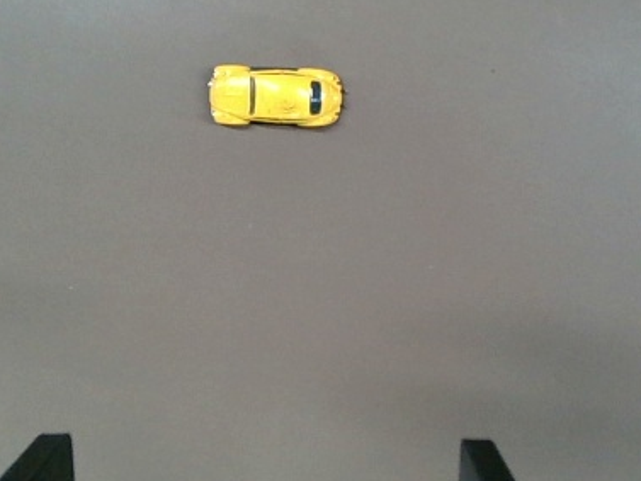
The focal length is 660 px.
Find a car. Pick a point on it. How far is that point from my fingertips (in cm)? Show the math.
Where the fingertips would meet: at (272, 452), depth ≈ 16.4 cm
Car: at (249, 96), depth ≈ 51.9 cm
Forward = object depth - fingertip depth = 51.9 - 16.4 = 35.5 cm
Right of the fingertips ≈ -4.1 cm
Down from the fingertips ≈ -15.2 cm
Distance = √(forward² + right² + down²) = √(35.5² + (-4.1)² + (-15.2)²) = 38.8 cm
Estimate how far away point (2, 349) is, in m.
0.597
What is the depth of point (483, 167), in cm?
55.0
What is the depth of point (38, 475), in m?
0.131
